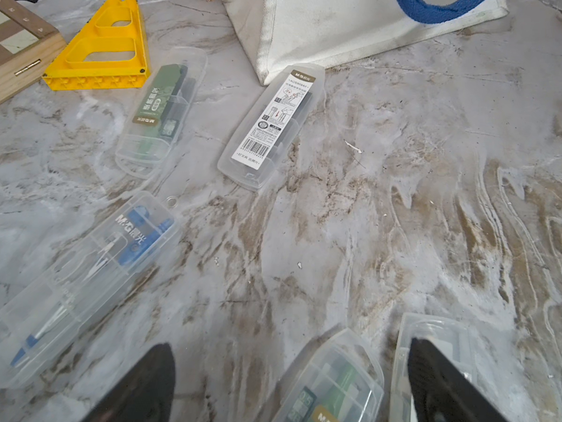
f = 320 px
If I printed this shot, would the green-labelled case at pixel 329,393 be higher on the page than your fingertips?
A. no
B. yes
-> A
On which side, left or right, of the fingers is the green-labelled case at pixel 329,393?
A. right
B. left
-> A
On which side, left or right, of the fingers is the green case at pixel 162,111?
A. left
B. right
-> A
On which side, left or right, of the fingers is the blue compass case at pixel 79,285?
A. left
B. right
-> A
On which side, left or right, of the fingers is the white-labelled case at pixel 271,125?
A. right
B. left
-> B
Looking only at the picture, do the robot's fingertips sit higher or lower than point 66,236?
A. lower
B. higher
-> A
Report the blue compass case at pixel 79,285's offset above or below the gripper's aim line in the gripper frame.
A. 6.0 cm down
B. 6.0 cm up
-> A
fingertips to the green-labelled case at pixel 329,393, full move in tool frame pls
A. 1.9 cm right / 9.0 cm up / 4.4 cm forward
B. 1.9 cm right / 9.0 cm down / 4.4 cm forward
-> B
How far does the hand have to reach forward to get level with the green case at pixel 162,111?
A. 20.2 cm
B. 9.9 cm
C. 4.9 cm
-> A
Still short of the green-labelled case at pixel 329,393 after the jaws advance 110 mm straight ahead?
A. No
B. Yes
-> A
